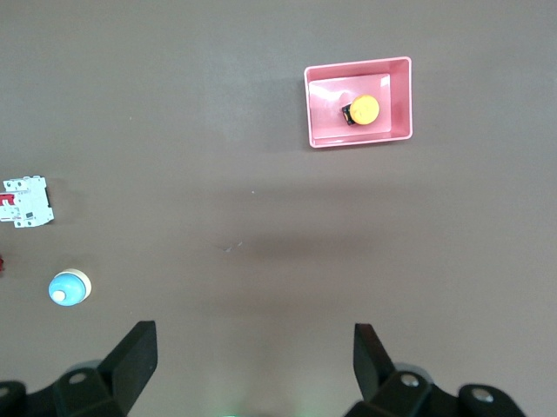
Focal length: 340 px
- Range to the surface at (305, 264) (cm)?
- Its depth is about 59.0 centimeters.
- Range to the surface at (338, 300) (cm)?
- Its depth is about 60.4 centimeters.
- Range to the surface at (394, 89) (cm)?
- Its depth is about 50.2 centimeters.
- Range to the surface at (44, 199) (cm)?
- Its depth is about 55.7 centimeters.
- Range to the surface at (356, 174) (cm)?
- Its depth is about 55.3 centimeters.
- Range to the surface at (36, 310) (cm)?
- Its depth is about 62.1 centimeters.
